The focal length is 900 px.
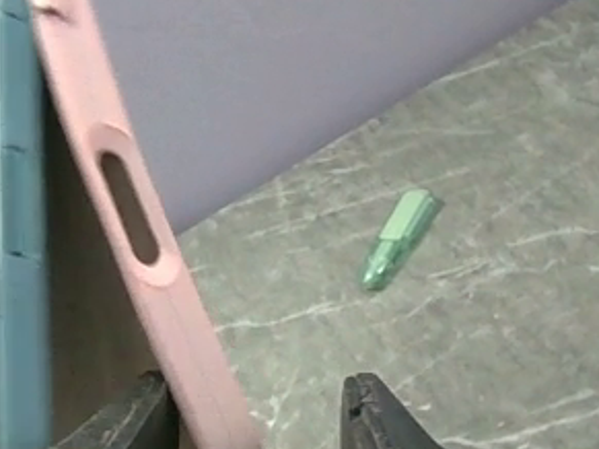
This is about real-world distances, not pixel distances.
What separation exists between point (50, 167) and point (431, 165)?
0.55 metres

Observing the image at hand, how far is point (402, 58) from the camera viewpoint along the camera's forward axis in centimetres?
76.4

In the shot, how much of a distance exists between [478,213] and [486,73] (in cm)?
16.4

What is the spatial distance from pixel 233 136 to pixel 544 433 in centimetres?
40.4

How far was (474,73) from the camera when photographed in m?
0.73

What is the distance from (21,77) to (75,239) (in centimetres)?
2.7

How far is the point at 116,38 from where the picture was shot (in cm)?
70.6

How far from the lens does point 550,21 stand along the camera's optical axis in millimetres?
736

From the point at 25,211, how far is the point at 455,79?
0.65 metres

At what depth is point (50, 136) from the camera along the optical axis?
0.459ft

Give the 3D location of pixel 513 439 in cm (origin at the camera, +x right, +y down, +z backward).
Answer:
(11.3, 11.4, -46.6)

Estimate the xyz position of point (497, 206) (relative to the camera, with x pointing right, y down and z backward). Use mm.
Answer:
(133, -11, -606)

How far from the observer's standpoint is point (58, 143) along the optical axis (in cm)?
14.0

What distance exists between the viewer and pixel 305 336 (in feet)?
1.99

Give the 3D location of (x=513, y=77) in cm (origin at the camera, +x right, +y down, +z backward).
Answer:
(16.7, -11.4, -70.5)

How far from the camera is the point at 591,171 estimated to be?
585 millimetres

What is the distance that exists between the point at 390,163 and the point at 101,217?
22.79 inches

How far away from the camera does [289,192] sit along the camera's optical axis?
744 mm
